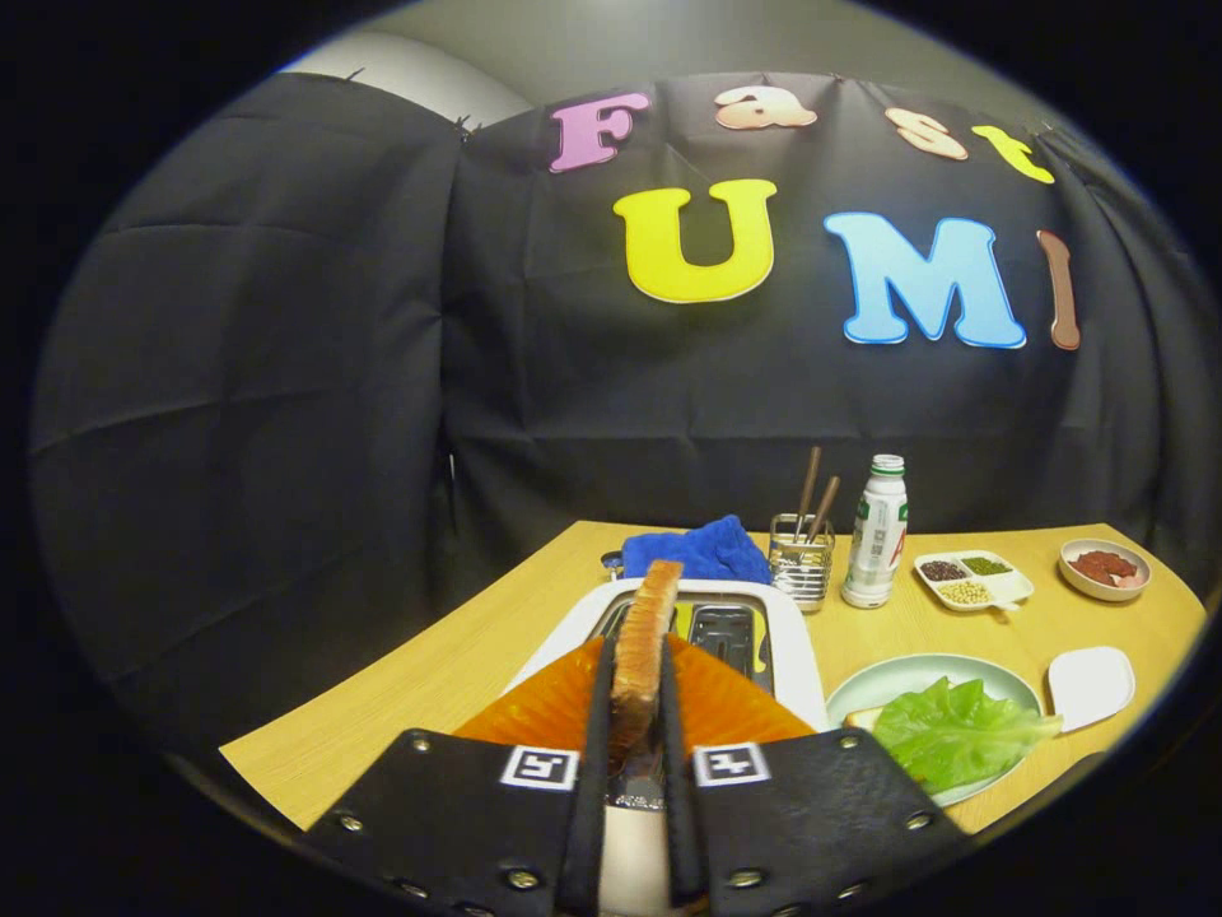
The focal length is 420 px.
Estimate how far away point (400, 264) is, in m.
0.694
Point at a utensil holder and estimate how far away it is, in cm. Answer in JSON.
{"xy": [800, 558], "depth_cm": 46.1}
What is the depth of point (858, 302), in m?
0.577
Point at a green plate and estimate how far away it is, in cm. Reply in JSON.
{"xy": [908, 673], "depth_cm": 28.1}
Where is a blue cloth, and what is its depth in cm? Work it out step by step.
Position in the image: (714, 549)
Endpoints: (624, 542), (760, 550)
Size in pixels = sqrt((760 - 624)**2 + (550 - 542)**2) = 136 px
Real size ~ 16.9 cm
Depth = focal length * real size / size in pixels = 420 * 16.9 / 136 = 52.2 cm
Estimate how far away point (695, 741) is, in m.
0.075
